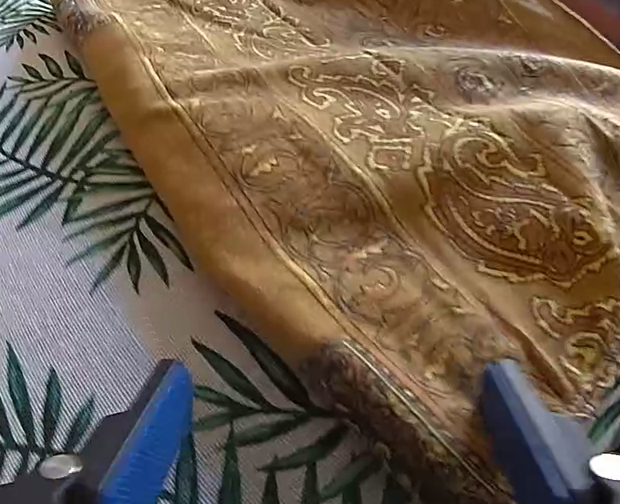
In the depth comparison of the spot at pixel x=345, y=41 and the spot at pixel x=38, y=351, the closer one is the spot at pixel x=38, y=351.
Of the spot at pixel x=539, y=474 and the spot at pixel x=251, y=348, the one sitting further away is the spot at pixel x=251, y=348.
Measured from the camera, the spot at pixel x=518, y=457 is 8.2 cm away.
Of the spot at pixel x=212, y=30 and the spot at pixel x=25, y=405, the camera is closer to the spot at pixel x=25, y=405.
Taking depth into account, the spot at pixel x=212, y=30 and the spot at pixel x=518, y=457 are 21.8 cm apart.
